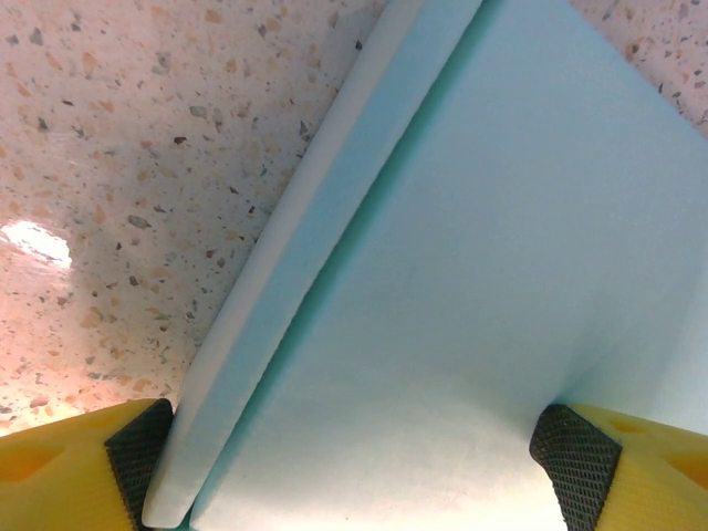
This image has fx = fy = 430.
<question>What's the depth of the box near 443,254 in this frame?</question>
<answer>Roughly 7.7 centimetres.</answer>
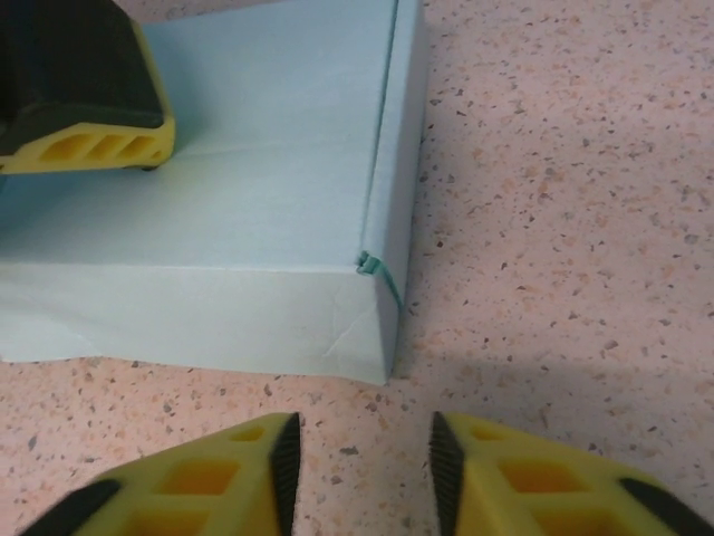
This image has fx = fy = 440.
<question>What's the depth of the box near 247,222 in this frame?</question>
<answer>Roughly 11.7 centimetres.</answer>
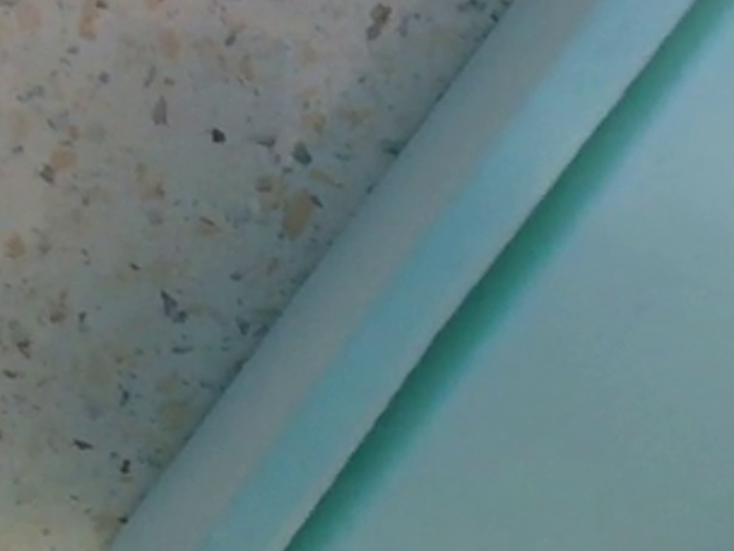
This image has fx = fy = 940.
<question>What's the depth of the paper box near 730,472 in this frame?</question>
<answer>Roughly 8.6 centimetres.</answer>
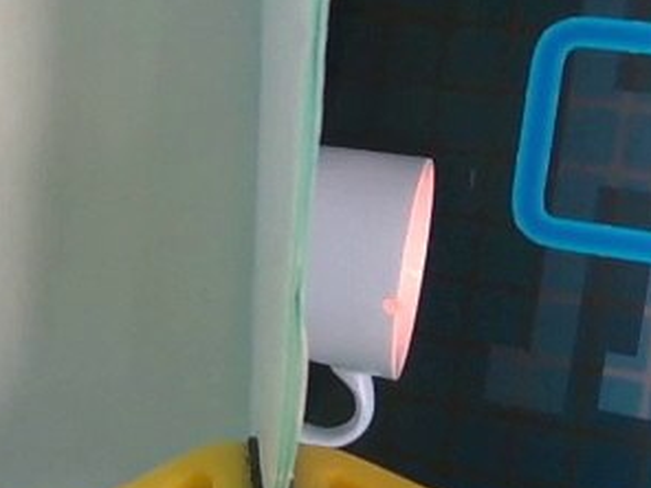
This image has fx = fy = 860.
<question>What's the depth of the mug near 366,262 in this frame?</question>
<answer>Roughly 28.9 centimetres.</answer>
